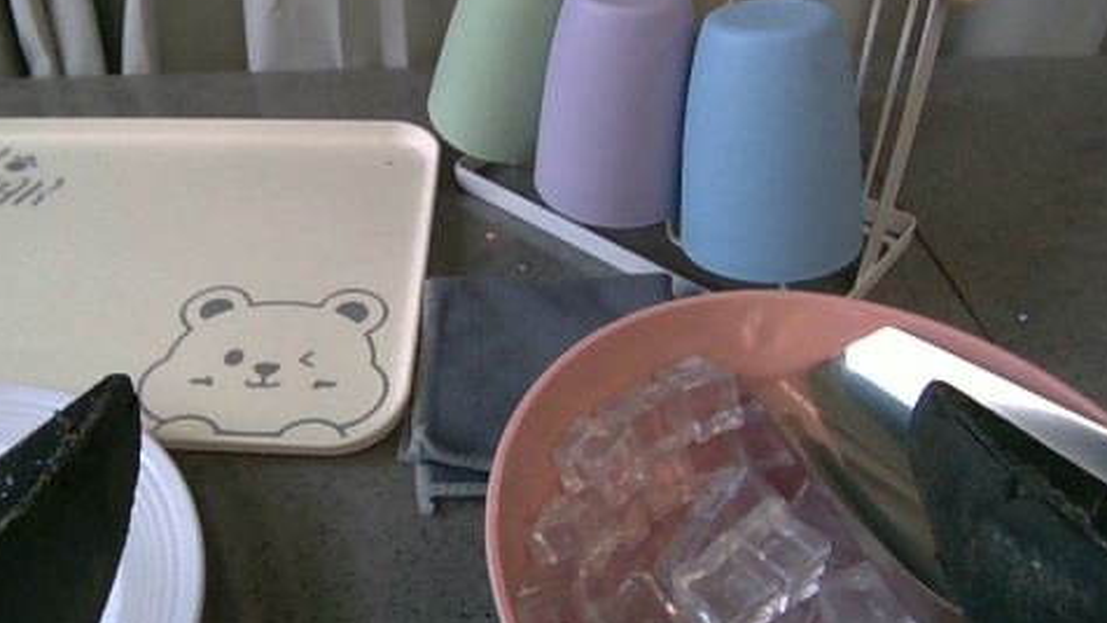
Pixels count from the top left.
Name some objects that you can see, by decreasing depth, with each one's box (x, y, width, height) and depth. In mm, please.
- gray cloth: [399, 273, 274, 240]; 430 mm
- clear ice cube: [656, 355, 87, 86]; 318 mm
- clear ice cube: [596, 380, 84, 75]; 315 mm
- clear ice cube: [551, 415, 82, 84]; 302 mm
- clear ice cube: [528, 490, 93, 75]; 289 mm

